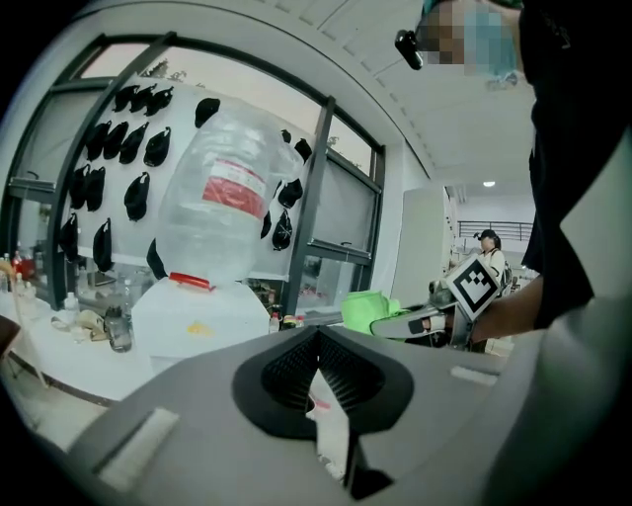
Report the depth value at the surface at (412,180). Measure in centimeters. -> Approximately 159.6 cm.
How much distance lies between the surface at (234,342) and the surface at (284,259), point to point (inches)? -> Best guess: 31.5 in.
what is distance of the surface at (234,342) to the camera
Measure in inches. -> It's about 10.9 in away.
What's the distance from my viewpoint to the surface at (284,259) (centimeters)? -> The surface at (284,259) sits about 106.2 cm away.
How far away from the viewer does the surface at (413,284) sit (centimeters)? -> The surface at (413,284) sits about 118.0 cm away.
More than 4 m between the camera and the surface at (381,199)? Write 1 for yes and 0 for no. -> 0
